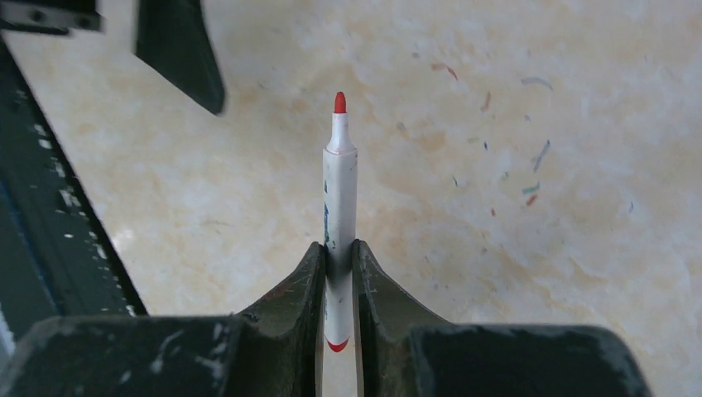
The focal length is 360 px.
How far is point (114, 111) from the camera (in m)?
0.331
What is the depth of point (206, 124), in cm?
31.0
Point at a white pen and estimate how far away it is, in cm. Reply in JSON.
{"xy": [339, 153], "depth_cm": 12.5}
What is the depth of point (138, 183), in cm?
31.9
